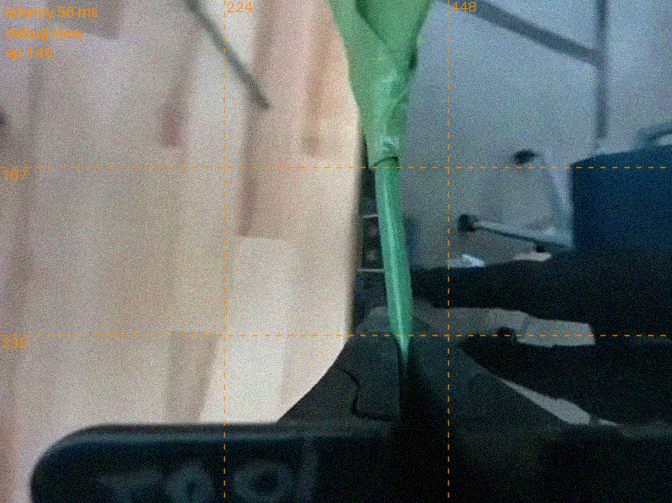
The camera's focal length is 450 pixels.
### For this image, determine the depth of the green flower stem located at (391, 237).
About 95mm.

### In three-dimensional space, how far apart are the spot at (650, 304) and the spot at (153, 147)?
About 805mm.

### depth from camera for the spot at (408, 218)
About 1380mm.

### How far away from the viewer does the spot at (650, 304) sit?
About 743mm.

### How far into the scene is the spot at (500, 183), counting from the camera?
About 1545mm.

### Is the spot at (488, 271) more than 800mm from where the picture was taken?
Yes.

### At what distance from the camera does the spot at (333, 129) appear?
About 366mm.

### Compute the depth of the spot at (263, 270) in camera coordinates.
About 338mm.

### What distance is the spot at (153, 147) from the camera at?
About 310mm.

